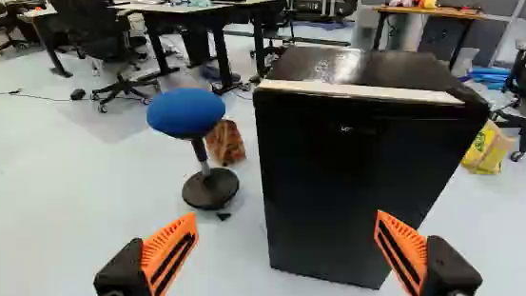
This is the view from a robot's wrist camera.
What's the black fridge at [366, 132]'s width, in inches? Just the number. 20.4
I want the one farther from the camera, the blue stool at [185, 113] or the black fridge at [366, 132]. blue stool
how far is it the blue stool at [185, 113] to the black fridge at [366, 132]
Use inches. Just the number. 26.9
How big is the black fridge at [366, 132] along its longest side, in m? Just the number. 0.885
